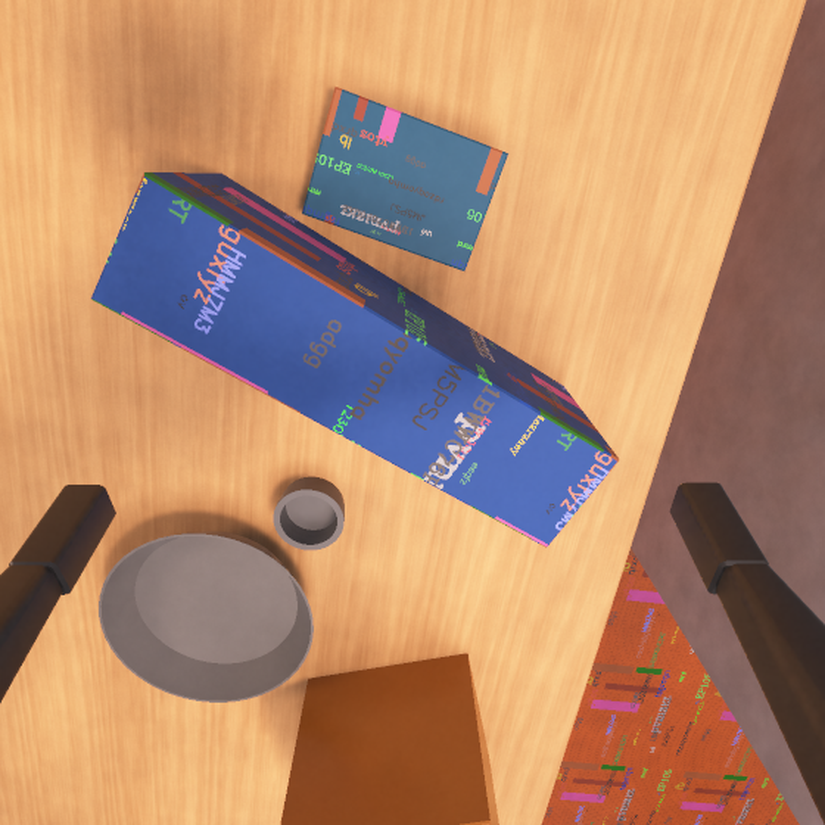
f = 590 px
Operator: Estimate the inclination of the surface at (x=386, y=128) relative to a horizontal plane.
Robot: Approx. 0°
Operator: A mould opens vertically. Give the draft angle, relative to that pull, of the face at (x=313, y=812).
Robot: Approx. 0°
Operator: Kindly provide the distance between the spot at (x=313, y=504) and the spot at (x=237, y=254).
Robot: Approx. 15.5 cm
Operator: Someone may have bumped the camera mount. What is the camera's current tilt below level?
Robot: Approx. 68°
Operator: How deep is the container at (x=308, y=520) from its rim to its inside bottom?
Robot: Approx. 1.2 cm
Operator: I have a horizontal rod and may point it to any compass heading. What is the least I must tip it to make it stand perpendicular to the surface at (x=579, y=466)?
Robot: Approx. 90°
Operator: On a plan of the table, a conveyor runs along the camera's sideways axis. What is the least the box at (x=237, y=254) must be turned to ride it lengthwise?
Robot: Approx. 32°
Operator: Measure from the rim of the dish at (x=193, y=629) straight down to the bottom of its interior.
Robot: Approx. 1.7 cm
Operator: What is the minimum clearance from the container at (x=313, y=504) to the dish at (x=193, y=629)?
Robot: Approx. 1.0 cm
